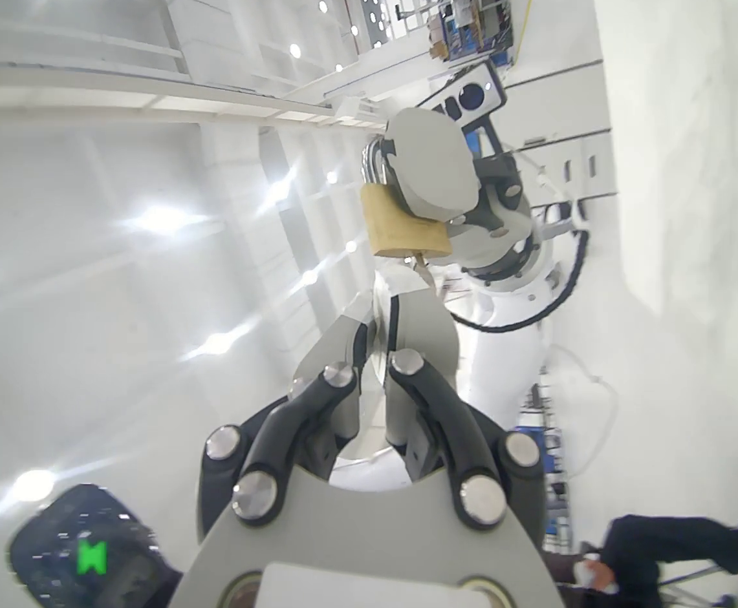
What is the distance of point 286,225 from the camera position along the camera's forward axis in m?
4.465

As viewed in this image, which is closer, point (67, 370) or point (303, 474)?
point (303, 474)

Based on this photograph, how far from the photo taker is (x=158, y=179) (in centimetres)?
314.6

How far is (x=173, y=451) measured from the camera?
3.349 m

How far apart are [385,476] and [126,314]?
11.415 ft

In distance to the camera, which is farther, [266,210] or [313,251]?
[313,251]

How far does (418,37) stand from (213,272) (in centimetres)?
426.0

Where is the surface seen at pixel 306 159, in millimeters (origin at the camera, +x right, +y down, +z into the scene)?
(-920, -2280, 4714)

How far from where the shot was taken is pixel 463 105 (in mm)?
215

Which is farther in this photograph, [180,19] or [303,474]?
[180,19]

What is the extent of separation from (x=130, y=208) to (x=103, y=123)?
2.698 feet

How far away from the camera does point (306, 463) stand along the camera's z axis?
7.6 centimetres

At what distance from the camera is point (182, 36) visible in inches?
120.56

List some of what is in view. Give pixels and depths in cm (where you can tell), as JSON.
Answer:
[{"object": "brass padlock", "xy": [396, 225], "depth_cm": 13.5}, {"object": "key", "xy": [421, 263]}]

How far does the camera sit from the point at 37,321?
2419 millimetres

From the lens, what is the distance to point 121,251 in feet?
9.560

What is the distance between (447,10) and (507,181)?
18.257ft

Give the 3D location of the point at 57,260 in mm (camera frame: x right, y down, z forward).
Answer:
(-2750, -380, 2516)
